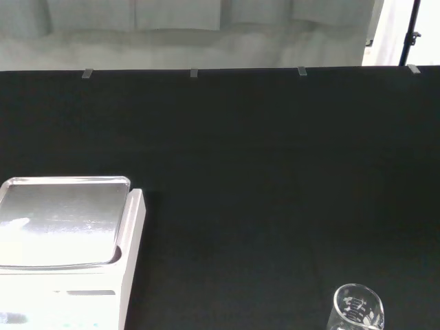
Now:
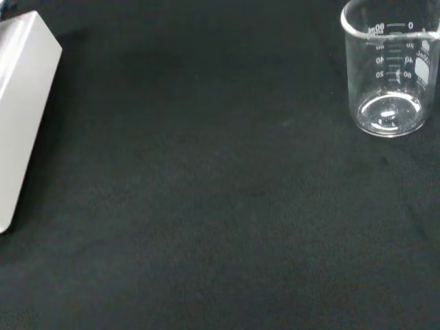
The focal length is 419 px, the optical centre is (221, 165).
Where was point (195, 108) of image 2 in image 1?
[235, 293]
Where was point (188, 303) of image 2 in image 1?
out of view
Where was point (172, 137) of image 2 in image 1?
[219, 312]
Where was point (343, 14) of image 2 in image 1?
[335, 296]
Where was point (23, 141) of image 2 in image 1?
[128, 291]
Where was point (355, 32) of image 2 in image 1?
[340, 313]
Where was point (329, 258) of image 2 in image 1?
out of view
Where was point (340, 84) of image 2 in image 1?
[322, 307]
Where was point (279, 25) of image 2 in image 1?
[290, 245]
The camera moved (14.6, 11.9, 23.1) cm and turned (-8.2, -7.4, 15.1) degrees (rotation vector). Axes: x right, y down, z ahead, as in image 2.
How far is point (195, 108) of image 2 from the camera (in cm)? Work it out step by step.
Match in image 1: (235, 293)
Lens distortion: small
Corrected for the turn = (235, 293) rotated by (8.2, 7.4, -15.1) degrees = (313, 217)
Shift in x = 313 - 195 = 118 px
Pixels from centre = 313 - 221 = 92 px
Depth = (focal length * move right - pixels from centre * move ahead) / shift = (419 * 14.6 - 92 * 23.1) / 118 = (6117.4 - 2125.2) / 118 = 3992.2 / 118 = 33.8 cm
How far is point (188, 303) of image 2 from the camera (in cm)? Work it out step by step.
Match in image 1: out of view, so can't triangulate
Estimated depth: about 23.5 cm
